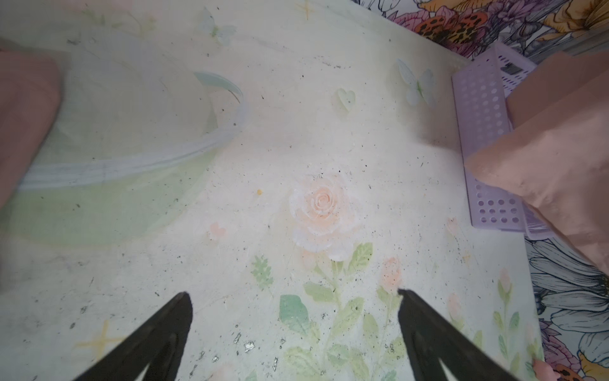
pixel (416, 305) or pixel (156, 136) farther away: pixel (156, 136)
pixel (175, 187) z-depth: 21.4cm
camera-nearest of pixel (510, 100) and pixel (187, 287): pixel (187, 287)
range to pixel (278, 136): 27.0cm
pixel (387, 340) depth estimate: 29.9cm
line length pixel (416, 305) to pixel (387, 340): 28.1cm
